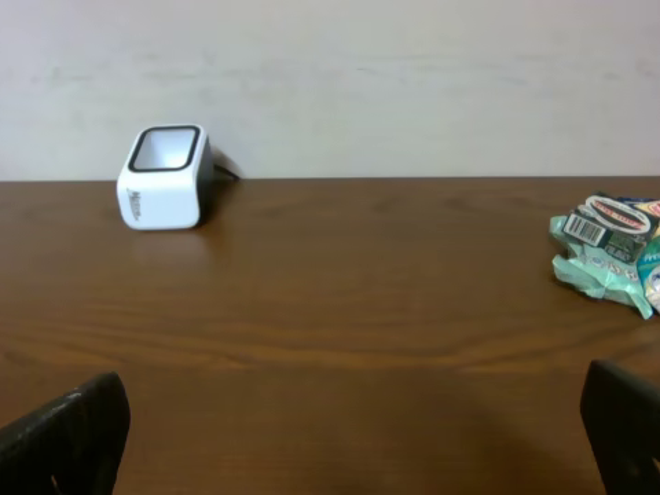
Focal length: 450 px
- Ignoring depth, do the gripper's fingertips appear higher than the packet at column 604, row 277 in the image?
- No.
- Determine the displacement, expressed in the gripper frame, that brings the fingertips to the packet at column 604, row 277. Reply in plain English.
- In the gripper's frame, the offset from the fingertips to the packet at column 604, row 277 is 0.213 m right, 0.105 m down and 0.254 m forward.
